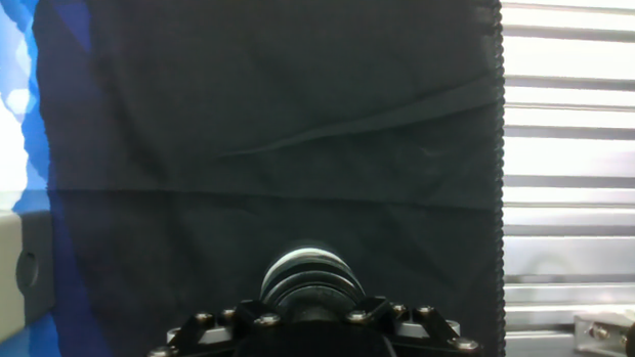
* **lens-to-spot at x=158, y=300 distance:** 13.3 inches
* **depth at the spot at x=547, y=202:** 14.5 inches
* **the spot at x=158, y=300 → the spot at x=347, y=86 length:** 8.3 inches
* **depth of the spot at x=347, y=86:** 13.8 inches
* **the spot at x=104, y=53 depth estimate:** 13.1 inches
